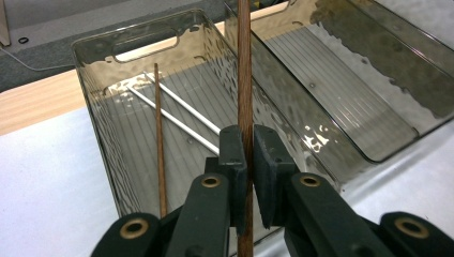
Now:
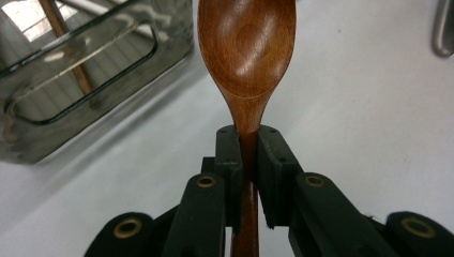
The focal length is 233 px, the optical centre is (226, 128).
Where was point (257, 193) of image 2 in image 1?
on the gripper
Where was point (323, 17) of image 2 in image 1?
[411, 201]
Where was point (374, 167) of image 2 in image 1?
out of view
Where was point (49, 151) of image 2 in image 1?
out of view
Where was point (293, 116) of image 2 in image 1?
out of view
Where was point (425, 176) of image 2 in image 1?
out of view
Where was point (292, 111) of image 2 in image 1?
out of view
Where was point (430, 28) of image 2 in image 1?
out of view
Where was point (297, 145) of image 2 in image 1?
out of view
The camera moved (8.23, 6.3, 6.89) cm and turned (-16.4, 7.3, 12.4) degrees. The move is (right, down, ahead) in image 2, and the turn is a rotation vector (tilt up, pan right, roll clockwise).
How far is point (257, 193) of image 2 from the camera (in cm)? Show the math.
Match in image 1: it moves with the camera, so can't triangulate
Depth by eye ≈ 8.9 cm
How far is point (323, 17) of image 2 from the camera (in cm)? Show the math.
Match in image 1: (411, 201)
Lens distortion: small
Without the rotation = (411, 201) rotated by (16.4, -7.3, -12.4) degrees = (367, 96)
Disparity in y = 96 - 17 = 79 px
Pixels from centre = 96 - 128 = -32 px
Depth = (focal length · move down - pixels from centre · move ahead) / disparity = (233 · 6.3 - (-32) · 6.89) / 79 = (1467.9 - (-220.48)) / 79 = 1688.38 / 79 = 21.4 cm
